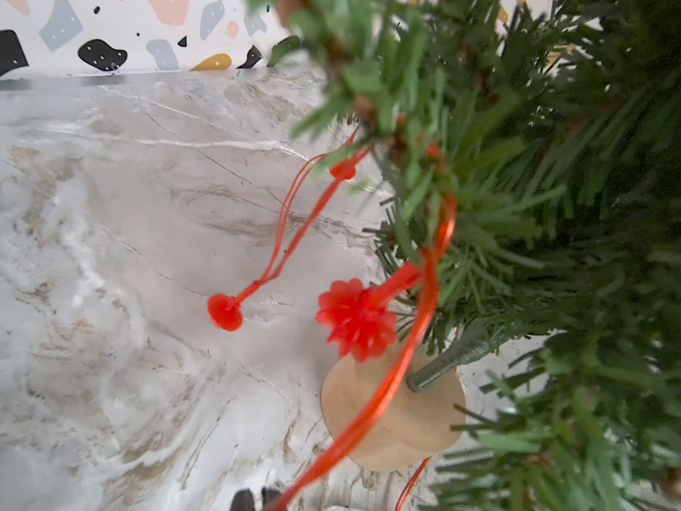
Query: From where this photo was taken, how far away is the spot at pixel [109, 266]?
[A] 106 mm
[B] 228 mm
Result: B
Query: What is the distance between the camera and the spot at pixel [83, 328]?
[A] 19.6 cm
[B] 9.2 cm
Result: A
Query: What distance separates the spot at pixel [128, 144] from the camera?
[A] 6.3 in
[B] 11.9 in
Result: B
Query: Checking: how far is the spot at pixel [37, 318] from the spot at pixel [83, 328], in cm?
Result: 2.5 cm.
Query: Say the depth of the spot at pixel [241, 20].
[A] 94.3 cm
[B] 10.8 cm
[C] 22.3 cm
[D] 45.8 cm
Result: D
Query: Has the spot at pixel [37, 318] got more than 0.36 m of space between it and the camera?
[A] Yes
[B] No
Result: B
